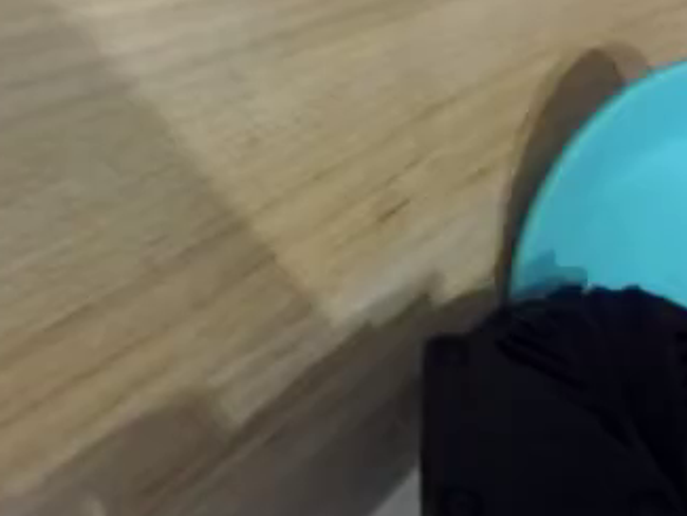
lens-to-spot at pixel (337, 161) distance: 6 in.
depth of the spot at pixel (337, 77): 6 in.
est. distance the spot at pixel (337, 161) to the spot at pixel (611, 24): 4 in.
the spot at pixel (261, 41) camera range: 5 in.
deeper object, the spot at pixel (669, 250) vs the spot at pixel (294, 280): The spot at pixel (669, 250).
